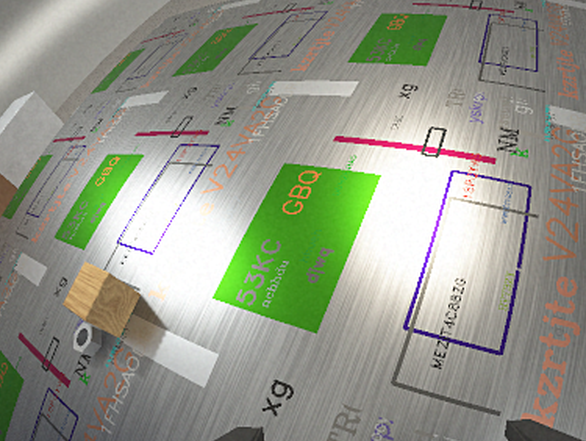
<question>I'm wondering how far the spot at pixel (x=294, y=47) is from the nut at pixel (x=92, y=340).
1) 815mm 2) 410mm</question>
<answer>2</answer>
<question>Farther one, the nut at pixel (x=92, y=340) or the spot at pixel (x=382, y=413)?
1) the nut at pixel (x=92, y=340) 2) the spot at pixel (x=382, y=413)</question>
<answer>1</answer>
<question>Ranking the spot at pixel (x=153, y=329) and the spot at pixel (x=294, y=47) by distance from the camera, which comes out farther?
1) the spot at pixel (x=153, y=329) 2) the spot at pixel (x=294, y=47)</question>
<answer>2</answer>
